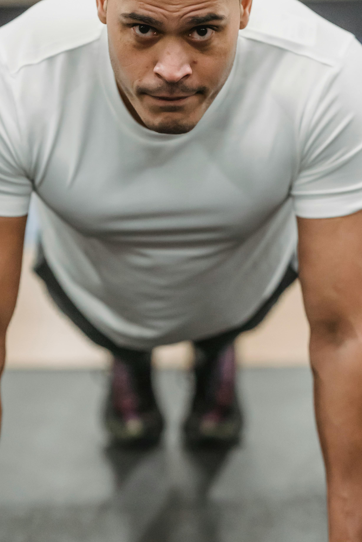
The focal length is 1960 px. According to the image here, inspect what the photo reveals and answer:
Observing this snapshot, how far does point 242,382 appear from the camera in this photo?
4307mm

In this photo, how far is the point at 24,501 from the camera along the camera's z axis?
3365mm

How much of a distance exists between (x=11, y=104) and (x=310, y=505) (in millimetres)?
1275

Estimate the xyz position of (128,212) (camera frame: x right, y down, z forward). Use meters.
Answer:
(-0.06, -0.07, 2.42)

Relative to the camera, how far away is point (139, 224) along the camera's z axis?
2.46 meters

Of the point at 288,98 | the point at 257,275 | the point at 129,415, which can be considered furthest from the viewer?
the point at 129,415

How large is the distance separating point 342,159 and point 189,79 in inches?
10.9

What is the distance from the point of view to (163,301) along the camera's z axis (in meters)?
2.81

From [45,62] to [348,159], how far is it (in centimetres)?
38

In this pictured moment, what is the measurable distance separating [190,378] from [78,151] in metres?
1.66

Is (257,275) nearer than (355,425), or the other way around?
(355,425)

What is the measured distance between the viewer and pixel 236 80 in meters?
2.33

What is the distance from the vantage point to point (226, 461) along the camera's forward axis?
3644 mm

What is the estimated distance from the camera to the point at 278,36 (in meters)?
2.36

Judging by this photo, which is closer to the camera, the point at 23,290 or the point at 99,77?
the point at 99,77

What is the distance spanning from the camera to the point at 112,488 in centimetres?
345

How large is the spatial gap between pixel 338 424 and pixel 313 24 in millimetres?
489

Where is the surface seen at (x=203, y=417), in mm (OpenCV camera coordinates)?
(44, 282, 3757)

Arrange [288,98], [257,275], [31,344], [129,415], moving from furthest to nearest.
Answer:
[31,344] → [129,415] → [257,275] → [288,98]

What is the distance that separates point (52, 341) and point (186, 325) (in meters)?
1.86

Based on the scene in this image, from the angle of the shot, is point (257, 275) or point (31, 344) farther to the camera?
point (31, 344)

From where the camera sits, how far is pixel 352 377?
93.1 inches

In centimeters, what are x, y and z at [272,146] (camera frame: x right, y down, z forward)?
(11, -15, 231)
